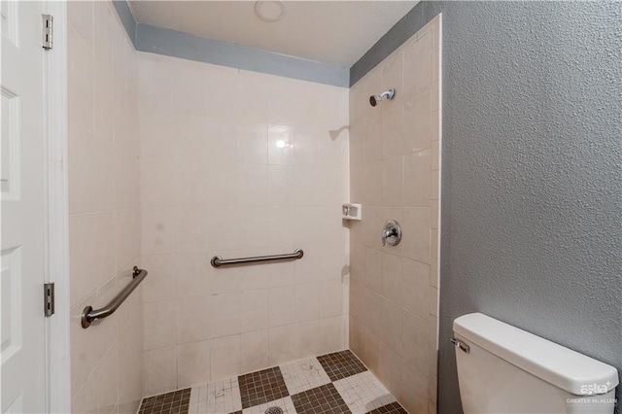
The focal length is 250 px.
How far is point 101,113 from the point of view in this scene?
920 millimetres

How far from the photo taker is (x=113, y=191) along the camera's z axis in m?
1.01

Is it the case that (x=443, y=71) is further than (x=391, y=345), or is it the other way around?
(x=391, y=345)

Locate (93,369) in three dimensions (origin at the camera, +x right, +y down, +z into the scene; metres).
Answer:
(-0.75, 0.56, 0.84)

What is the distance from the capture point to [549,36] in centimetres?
75

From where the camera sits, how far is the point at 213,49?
4.91ft

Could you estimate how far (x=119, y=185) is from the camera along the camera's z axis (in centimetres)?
108

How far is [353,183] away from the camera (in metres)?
1.78

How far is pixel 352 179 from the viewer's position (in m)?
1.80

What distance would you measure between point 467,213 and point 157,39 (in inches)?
72.4

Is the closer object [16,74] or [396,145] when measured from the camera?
[16,74]

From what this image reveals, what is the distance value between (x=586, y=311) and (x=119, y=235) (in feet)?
5.41

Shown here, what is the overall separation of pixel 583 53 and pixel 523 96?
0.51ft

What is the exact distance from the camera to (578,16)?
69cm

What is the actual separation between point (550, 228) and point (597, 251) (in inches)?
4.4

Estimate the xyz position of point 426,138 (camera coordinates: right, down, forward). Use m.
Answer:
(0.55, -0.33, 1.18)

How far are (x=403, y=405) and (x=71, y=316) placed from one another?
157cm

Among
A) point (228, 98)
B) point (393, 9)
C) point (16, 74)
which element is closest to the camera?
point (16, 74)

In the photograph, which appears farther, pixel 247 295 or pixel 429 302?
pixel 247 295

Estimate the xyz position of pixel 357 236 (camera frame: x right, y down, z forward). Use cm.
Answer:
(33, 21, 175)

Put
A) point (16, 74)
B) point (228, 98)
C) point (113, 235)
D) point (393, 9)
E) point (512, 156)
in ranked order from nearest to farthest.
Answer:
point (16, 74) → point (512, 156) → point (113, 235) → point (393, 9) → point (228, 98)

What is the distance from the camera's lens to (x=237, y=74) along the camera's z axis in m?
1.54

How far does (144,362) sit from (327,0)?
2.17m
